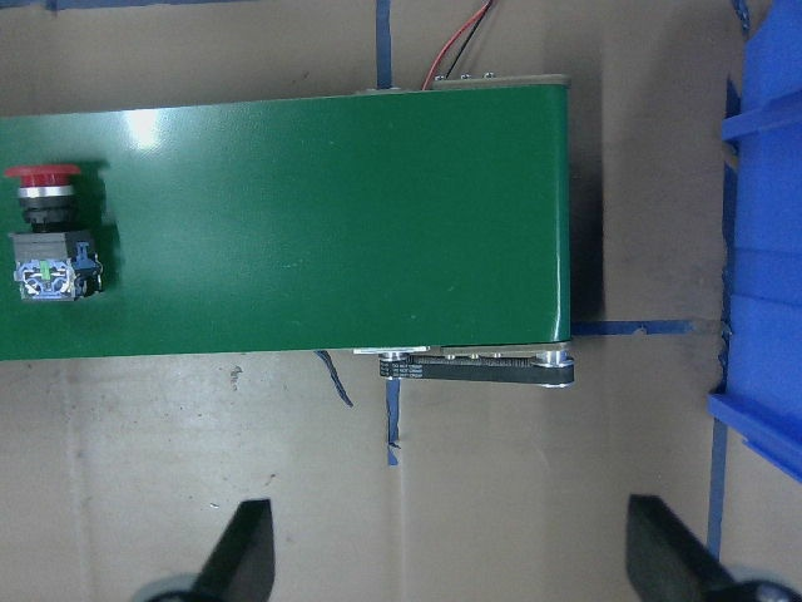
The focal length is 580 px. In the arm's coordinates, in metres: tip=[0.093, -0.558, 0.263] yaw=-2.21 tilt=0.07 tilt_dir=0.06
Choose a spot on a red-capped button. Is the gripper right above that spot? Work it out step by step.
Red-capped button: pixel (31, 176)
Where the gripper would land: (438, 372)
Gap right in the image ≈ -0.234 m
Gap up in the image ≈ 0.126 m
Image right, in the arm's axes = (cos(yaw), sin(yaw)) = (cos(-2.21), sin(-2.21)) = (-0.597, -0.803)
Image up, in the arm's axes = (-sin(yaw), cos(yaw)) = (0.803, -0.597)
Move = gap right * image right + gap up * image up = -0.234 * (-0.597, -0.803) + 0.126 * (0.803, -0.597) = (0.241, 0.113) m
Target = tip + move = (0.093, -0.558) + (0.241, 0.113) = (0.334, -0.445) m
Distance to move = sqrt(0.241^2 + 0.113^2) = 0.266 m
Lined up (within 0.02 m)? 0.266 >= 0.02, so no
